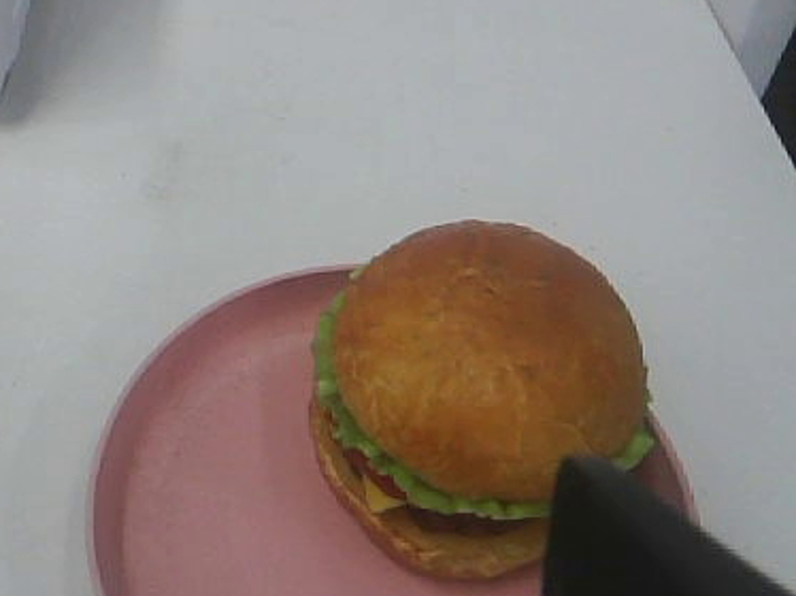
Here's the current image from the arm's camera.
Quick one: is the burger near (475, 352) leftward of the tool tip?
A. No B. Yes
A
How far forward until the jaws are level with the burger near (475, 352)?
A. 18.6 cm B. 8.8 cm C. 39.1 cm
A
